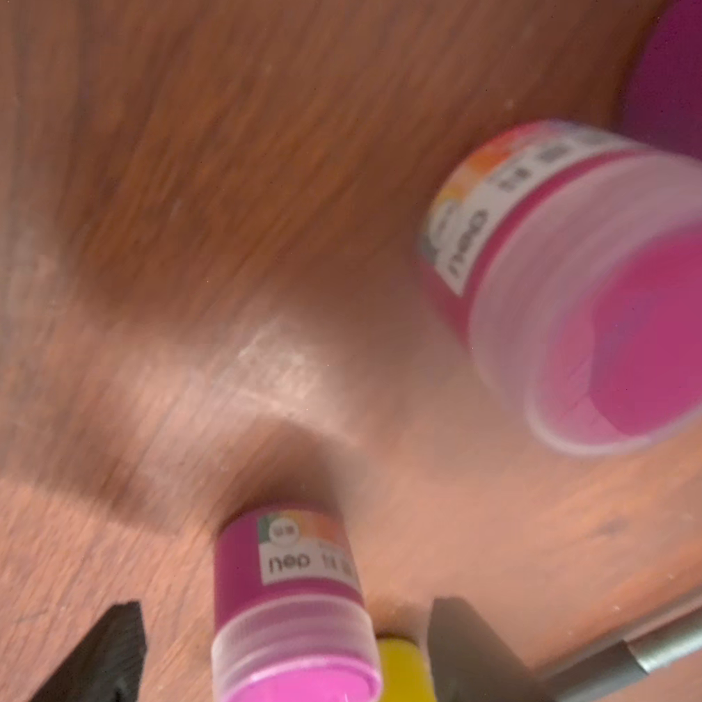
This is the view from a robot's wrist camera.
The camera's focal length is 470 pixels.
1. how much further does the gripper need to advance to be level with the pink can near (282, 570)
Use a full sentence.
Counting only the direction the gripper points, the pink can near (282, 570) is ahead of the jaw tips by 0.5 cm.
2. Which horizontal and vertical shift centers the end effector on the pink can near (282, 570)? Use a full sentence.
To aim the arm at the pink can near (282, 570), jog it 0.2 cm to the left and 0.6 cm up.
